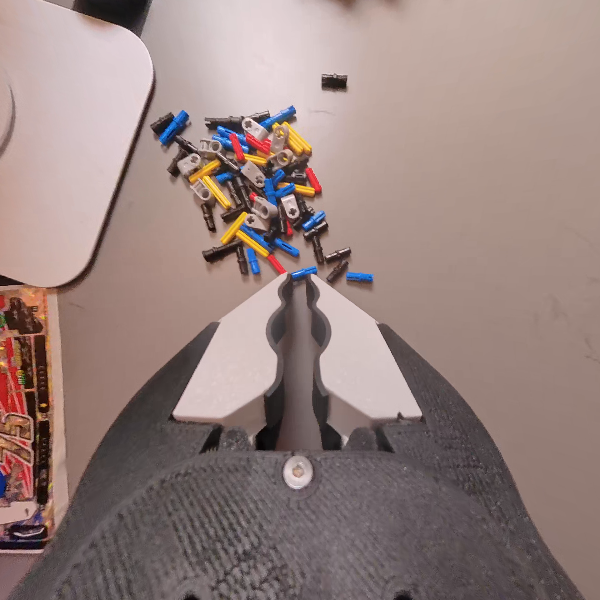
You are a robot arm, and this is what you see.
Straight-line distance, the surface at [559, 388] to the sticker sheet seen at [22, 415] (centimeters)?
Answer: 33.1
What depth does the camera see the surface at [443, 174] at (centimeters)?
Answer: 15.5
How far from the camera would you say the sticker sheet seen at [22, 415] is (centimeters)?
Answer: 15.8
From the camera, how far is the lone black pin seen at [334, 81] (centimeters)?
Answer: 15.3
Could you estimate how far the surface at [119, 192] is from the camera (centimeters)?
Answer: 15.9
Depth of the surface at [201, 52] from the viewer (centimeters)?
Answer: 15.9
